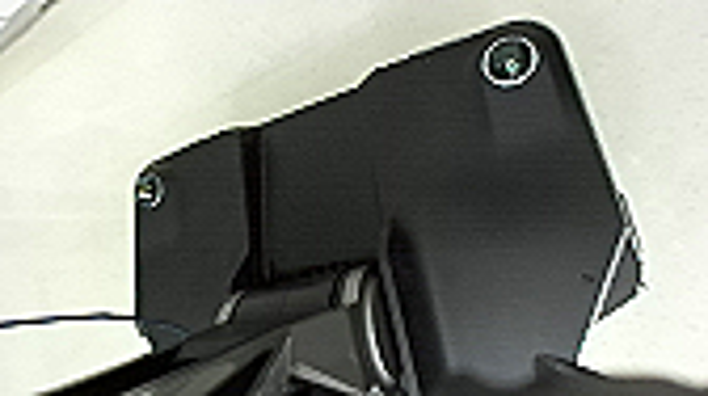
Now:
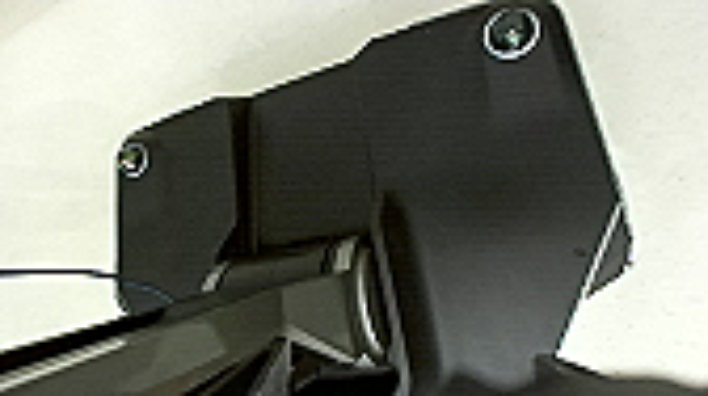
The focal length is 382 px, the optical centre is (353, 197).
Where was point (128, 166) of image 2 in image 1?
[145, 197]
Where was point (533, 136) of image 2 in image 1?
[536, 162]
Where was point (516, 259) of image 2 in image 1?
[523, 284]
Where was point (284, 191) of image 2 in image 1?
[294, 218]
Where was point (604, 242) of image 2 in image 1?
[612, 268]
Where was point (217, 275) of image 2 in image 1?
[229, 308]
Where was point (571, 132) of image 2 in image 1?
[573, 157]
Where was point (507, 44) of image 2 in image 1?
[506, 73]
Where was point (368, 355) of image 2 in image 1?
[378, 387]
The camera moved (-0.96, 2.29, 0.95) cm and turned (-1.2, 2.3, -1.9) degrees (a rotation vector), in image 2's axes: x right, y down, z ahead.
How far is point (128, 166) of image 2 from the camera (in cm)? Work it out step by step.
Same point in image 1: (145, 197)
Lens distortion: small
Corrected for the turn = (145, 197) rotated by (1.2, -2.3, 1.9) degrees = (125, 182)
Parallax in y = 182 - 166 = 16 px
Pixels from centre = 182 - 197 = -15 px
Depth = (focal length × move down - pixels from centre × move ahead) / parallax = (382 × 2.29 - (-15) × 0.95) / 16 = (874.78 - (-14.25)) / 16 = 889.03 / 16 = 55.6 cm
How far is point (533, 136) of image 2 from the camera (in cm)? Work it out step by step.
Same point in image 1: (536, 162)
Lens distortion: small
Corrected for the turn = (536, 162) rotated by (1.2, -2.3, 1.9) degrees = (519, 160)
Parallax in y = 160 - 136 = 24 px
Pixels from centre = 160 - 197 = -37 px
Depth = (focal length × move down - pixels from centre × move ahead) / parallax = (382 × 2.29 - (-37) × 0.95) / 24 = (874.78 - (-35.15)) / 24 = 909.93 / 24 = 37.9 cm
